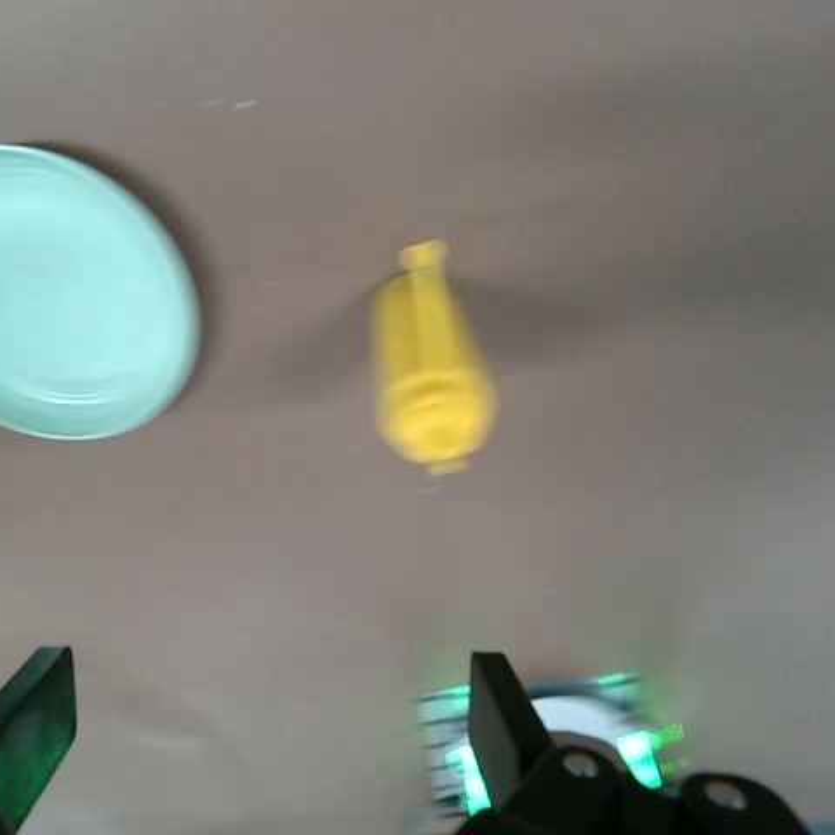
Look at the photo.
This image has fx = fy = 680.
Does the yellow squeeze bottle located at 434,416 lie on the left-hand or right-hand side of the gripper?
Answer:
Right.
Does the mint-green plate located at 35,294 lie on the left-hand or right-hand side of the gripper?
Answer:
Left.
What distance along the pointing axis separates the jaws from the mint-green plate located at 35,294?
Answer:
About 29 cm.
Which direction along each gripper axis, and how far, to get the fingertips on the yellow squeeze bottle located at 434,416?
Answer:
6 cm to the right; 4 cm up; 15 cm forward.
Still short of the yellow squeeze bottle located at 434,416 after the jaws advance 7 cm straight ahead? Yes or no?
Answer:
Yes.
